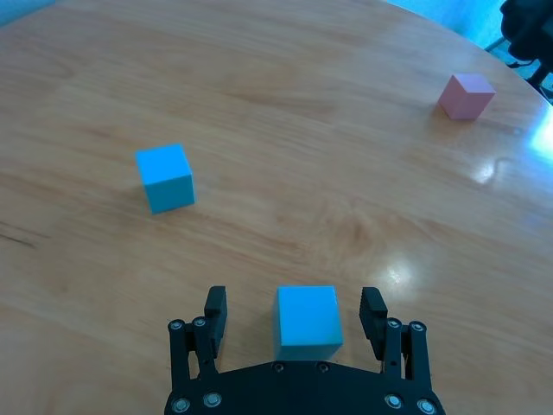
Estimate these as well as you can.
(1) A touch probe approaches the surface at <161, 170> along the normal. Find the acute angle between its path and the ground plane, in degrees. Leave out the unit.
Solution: 89
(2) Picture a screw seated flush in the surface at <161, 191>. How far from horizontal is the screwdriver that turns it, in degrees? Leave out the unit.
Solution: 0
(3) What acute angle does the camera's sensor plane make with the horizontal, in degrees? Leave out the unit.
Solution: 38
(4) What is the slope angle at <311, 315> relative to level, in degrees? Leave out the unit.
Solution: 2
